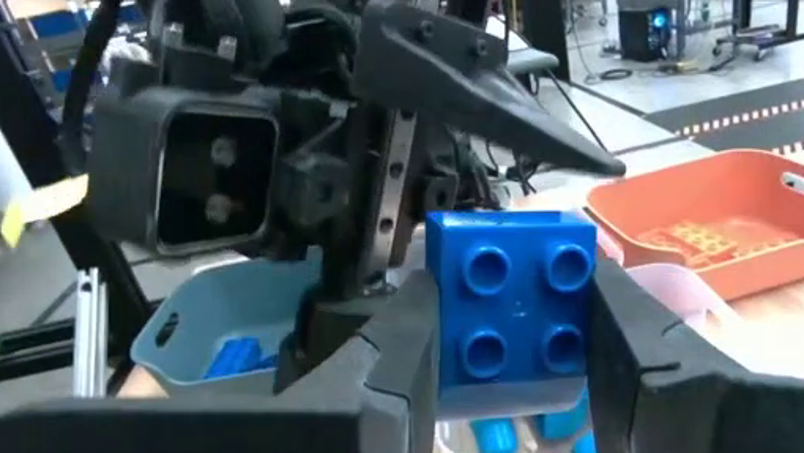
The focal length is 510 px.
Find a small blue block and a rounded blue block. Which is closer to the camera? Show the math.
Small blue block: pixel (495, 438), depth ≈ 33.0 cm
Rounded blue block: pixel (484, 259), depth ≈ 9.7 cm
Depths: 9.7 < 33.0
Closer: rounded blue block
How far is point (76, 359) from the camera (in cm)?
48.4
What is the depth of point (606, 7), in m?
5.06
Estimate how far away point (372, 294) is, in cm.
18.3
